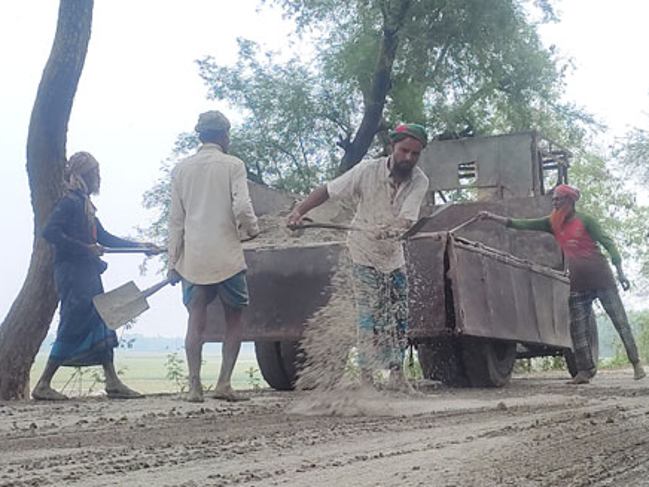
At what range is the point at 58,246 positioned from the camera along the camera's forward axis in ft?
28.1

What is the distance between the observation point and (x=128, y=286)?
8.70 m

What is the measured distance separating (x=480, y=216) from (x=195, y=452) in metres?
5.77

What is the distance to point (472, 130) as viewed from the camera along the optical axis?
23.4 metres

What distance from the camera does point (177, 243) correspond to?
805 centimetres

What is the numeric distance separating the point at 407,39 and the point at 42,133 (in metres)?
10.5

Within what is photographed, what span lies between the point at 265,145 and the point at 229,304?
1710 cm

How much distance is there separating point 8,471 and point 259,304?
542cm

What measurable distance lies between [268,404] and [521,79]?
16821 mm

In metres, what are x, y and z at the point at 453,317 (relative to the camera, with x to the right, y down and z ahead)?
(1.12, 0.65, 8.79)

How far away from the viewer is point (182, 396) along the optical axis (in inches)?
330

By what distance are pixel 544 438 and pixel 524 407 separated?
6.38ft

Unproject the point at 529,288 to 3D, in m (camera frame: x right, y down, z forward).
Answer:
(2.08, 0.45, 10.21)

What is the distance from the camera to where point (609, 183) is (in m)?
45.1

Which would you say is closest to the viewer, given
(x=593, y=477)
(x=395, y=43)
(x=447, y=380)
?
(x=593, y=477)

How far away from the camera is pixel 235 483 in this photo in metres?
3.68

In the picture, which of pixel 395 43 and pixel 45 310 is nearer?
pixel 45 310

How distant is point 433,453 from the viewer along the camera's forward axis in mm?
4462

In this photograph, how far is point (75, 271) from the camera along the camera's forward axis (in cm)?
870

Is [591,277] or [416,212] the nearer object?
[416,212]

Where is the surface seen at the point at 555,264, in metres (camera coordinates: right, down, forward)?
(2.59, 0.23, 11.26)

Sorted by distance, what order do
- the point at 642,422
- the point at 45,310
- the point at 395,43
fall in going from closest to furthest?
1. the point at 642,422
2. the point at 45,310
3. the point at 395,43

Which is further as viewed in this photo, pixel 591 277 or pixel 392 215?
pixel 591 277
